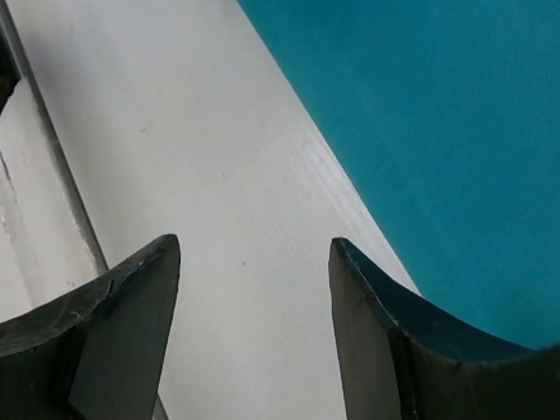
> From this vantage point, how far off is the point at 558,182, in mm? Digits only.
193
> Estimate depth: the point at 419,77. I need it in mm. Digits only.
229
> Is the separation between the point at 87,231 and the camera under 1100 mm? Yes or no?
yes
